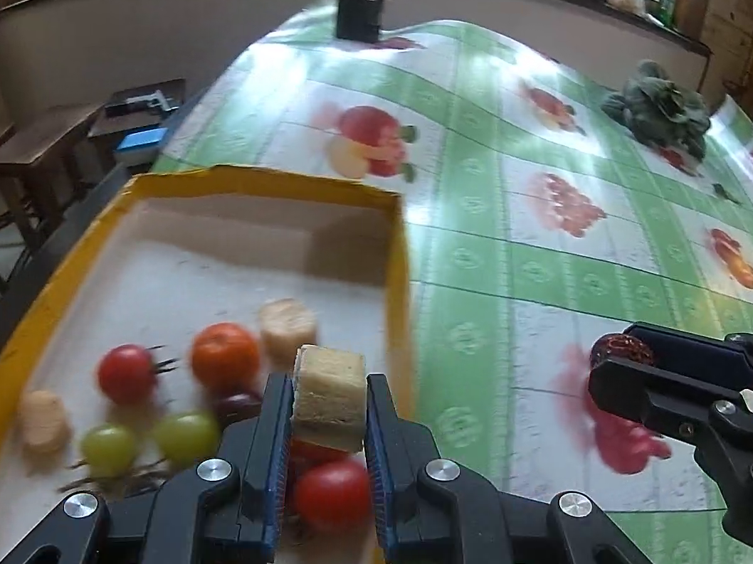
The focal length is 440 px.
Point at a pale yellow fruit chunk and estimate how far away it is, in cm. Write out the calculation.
Pixel: (327, 397)
Edge pixels: (328, 348), (328, 448)
Apparent size = 448 − 348 = 100 px
True size ≈ 2.6 cm
Depth = focal length × true size / apparent size = 440 × 2.6 / 100 = 11.4 cm
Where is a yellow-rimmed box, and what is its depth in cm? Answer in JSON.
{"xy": [272, 183], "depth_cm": 27.3}
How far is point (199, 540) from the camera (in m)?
0.062
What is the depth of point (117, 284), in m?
0.252
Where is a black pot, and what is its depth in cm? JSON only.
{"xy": [358, 14], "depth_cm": 44.3}
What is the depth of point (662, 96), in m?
0.424
